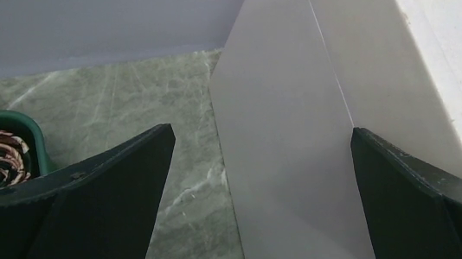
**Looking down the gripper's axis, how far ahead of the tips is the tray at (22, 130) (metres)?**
0.053 metres

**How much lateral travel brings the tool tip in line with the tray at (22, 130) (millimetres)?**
left 183 millimetres

